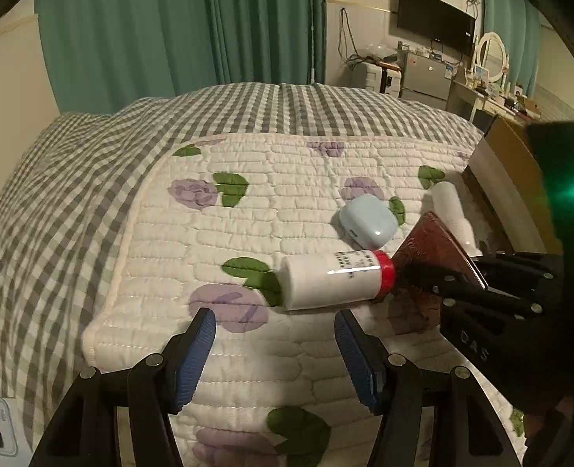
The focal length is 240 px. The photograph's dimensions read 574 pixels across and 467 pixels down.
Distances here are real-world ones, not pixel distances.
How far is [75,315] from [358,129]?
0.33 meters

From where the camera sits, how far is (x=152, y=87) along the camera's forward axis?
34.81 inches

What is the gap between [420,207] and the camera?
0.22 metres

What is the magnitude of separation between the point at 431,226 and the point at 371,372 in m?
0.11

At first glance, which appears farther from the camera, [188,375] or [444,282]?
[444,282]

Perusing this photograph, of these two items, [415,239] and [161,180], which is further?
[161,180]

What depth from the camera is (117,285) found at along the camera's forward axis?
4.67 inches

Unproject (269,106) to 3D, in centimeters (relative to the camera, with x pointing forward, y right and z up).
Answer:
(31.7, -2.4, 18.6)

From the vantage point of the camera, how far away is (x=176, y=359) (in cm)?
7.0

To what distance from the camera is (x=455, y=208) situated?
0.628 ft

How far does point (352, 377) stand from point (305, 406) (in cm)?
3.4

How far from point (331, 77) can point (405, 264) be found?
1988mm

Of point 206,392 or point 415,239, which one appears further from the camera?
point 415,239

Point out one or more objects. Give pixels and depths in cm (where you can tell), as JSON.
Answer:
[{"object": "light blue case", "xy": [367, 221], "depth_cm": 18.7}, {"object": "grey checked cover", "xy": [49, 203]}, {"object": "red cap", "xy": [386, 274], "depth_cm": 14.9}, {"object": "white bottle", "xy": [453, 211], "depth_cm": 18.9}, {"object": "bed", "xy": [283, 205], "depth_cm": 20.1}, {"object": "flowered quilt", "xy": [244, 234], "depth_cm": 17.6}]

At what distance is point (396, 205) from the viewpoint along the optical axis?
221 mm

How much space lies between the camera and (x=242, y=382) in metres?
0.10

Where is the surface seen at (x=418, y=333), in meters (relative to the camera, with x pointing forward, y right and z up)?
(0.147, 0.098, -0.071)

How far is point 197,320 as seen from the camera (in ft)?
0.32
